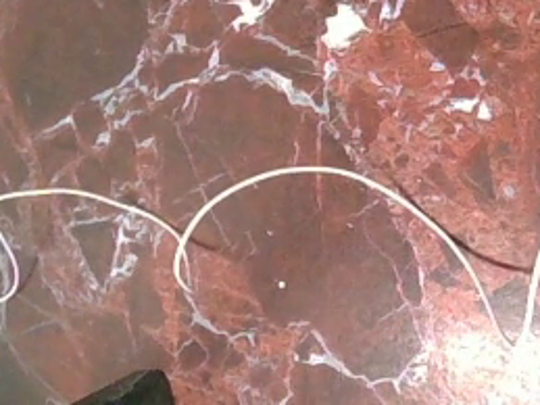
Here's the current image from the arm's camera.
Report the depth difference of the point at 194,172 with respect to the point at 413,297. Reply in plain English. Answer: Behind the point at 413,297, at a greater camera distance, sits the point at 194,172, by 79 mm.
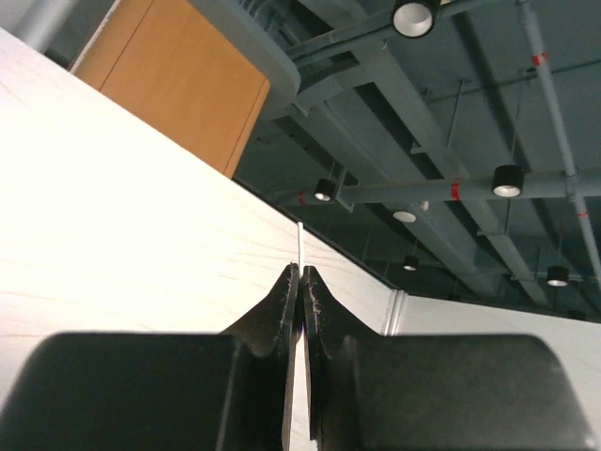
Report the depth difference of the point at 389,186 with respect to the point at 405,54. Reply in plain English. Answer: Behind the point at 405,54, at a greater camera distance, sits the point at 389,186, by 414 mm.
